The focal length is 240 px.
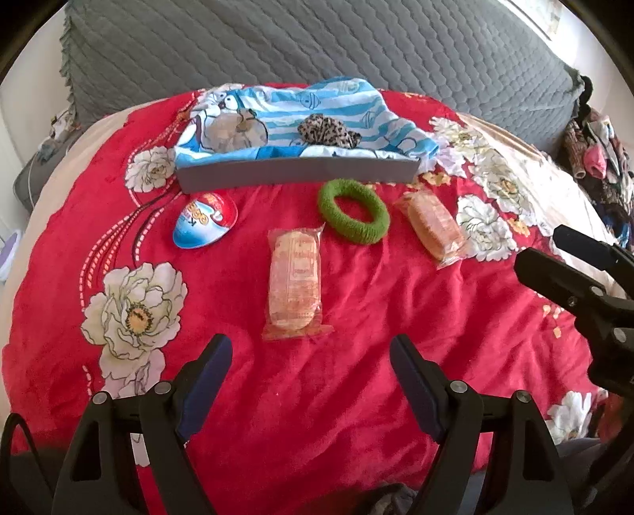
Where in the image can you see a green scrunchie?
(354, 216)

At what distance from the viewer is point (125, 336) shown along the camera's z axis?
17.0 centimetres

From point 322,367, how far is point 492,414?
0.130 metres

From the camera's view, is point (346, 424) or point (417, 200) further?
point (417, 200)

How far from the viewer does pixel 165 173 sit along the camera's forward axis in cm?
27.8

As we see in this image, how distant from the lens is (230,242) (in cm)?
22.9

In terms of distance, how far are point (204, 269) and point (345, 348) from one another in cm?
14.4

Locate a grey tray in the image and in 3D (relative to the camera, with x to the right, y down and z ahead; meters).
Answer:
[297,171], at (-0.018, -0.114, 0.263)

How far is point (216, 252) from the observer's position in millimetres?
223

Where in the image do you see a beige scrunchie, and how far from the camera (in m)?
(234,133), 0.278 m

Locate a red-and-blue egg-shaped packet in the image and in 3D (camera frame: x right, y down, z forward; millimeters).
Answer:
(206, 226), at (-99, -42, 209)

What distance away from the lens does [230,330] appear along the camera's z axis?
187 millimetres

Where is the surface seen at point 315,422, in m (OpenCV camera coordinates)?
(0.001, 0.107, 0.149)

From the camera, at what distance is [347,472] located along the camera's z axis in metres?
0.129

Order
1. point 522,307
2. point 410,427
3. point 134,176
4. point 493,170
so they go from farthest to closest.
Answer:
point 493,170
point 134,176
point 522,307
point 410,427

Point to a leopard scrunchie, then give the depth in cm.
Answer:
(325,131), 27.7 cm

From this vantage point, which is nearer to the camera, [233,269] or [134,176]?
[233,269]

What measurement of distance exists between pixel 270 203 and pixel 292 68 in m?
0.500

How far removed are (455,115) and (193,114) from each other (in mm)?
566

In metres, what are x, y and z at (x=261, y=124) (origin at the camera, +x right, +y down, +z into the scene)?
(-0.071, -0.200, 0.286)

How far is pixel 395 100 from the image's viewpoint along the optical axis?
1.398 ft

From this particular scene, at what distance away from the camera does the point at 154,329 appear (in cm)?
18.4
